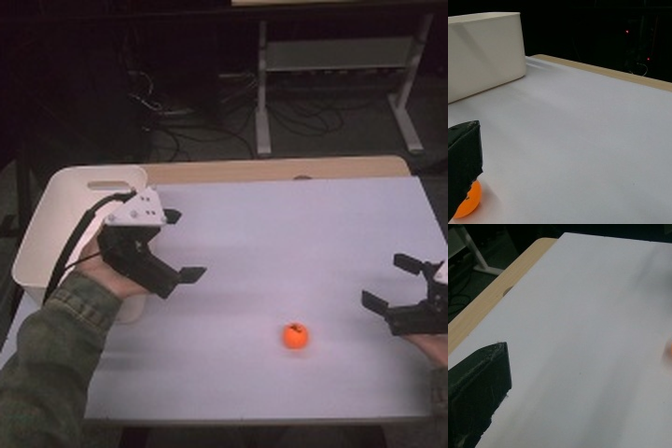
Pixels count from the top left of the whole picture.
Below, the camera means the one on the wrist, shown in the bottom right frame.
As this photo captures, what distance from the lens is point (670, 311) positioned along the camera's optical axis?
344 mm

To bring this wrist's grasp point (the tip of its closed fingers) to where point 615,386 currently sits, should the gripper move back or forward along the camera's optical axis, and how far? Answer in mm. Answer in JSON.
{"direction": "forward", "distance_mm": 179}

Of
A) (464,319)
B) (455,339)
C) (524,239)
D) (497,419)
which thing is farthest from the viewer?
(524,239)

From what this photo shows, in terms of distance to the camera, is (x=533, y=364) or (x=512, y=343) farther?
(x=512, y=343)

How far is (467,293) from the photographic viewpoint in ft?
5.815

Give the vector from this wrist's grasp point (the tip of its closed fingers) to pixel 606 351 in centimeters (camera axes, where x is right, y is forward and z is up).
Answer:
(5.0, 22.0, -1.8)

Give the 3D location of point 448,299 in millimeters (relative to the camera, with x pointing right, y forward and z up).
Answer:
(-886, 1781, 297)

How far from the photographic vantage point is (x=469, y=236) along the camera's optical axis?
67.16 inches

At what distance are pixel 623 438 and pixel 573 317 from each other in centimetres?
23.0

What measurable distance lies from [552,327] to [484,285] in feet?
5.179

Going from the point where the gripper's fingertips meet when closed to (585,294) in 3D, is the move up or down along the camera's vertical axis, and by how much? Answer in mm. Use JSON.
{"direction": "up", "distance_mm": 96}

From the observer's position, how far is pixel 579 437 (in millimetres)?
263

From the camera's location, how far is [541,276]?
0.506m

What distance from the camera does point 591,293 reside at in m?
0.427

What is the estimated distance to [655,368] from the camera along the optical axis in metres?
0.288

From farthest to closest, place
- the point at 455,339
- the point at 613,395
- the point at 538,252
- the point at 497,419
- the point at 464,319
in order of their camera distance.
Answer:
the point at 538,252 → the point at 464,319 → the point at 455,339 → the point at 497,419 → the point at 613,395

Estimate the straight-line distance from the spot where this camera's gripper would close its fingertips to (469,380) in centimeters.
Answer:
7.1

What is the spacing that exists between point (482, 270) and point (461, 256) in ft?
1.054

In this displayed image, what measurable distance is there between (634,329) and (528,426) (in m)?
0.229

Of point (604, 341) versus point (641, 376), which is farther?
point (604, 341)

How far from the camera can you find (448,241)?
172.8 centimetres

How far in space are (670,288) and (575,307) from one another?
195mm

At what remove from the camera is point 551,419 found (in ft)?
0.946

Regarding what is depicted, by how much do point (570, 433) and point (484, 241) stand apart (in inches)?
93.40

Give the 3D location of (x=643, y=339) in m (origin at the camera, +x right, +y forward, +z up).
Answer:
(0.141, 0.325, -0.006)

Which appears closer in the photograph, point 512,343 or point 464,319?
point 512,343

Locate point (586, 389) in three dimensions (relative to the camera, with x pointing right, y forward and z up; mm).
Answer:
(40, 300, -80)
